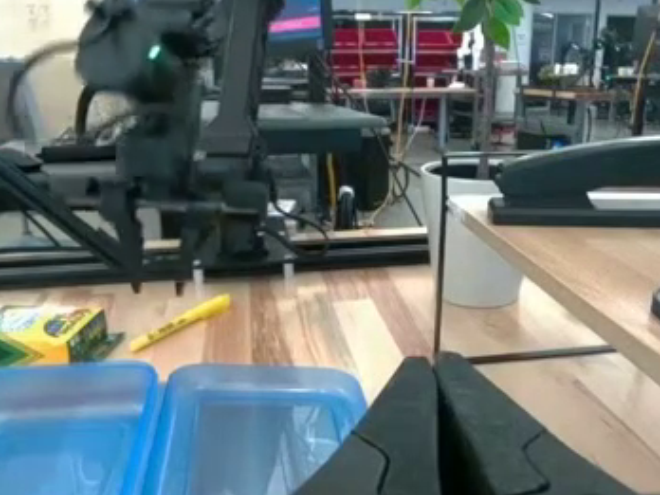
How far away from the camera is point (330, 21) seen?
1.12m

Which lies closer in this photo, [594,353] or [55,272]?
[594,353]

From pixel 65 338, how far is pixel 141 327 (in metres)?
0.13

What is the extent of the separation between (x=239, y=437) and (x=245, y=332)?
21.4 cm

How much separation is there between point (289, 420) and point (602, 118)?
4379mm

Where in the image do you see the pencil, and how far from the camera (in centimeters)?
(179, 325), 64.1 centimeters

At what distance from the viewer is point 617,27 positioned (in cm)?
413.9

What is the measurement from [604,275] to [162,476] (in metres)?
0.28

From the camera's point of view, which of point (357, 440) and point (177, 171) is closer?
point (357, 440)

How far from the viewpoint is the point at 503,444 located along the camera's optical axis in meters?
0.07

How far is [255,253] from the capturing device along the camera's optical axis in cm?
82.9

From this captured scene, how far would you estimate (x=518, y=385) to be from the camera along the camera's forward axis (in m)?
0.50

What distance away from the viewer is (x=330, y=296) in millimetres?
728

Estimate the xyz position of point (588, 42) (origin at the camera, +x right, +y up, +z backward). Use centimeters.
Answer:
(178.6, 140.8, -420.5)

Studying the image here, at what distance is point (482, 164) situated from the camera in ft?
2.19

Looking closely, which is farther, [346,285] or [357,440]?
[346,285]

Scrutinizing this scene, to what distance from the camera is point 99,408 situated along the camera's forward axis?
0.47m

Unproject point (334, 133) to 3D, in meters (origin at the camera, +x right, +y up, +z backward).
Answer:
(0.012, 0.237, -1.307)
